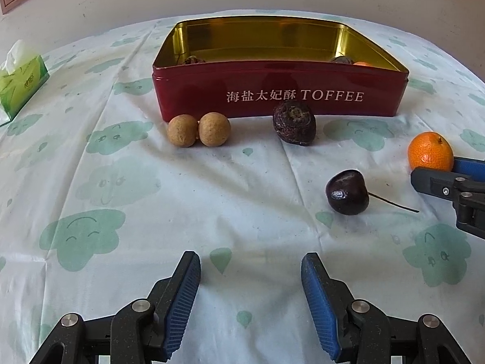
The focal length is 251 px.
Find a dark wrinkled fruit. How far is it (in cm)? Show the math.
Position in the image: (294, 122)
Edge pixels: (272, 123), (316, 123)
Apparent span = 316 - 272 = 44 px
True span ≈ 3.2 cm
Distance from the camera = focal length * true span / apparent span = 251 * 3.2 / 44 = 18.3 cm
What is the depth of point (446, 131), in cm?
21.4
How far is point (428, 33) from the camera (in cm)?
61.0
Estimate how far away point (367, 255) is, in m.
0.130
